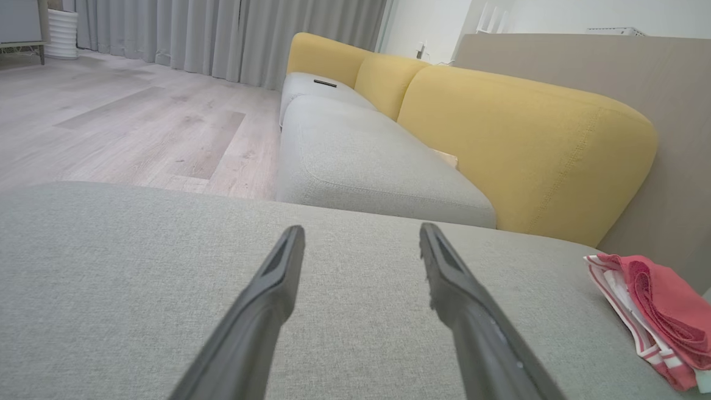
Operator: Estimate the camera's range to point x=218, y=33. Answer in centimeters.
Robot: 317
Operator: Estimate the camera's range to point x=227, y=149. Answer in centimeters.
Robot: 155
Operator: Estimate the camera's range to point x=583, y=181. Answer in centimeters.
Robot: 71
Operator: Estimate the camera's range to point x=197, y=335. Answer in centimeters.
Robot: 21
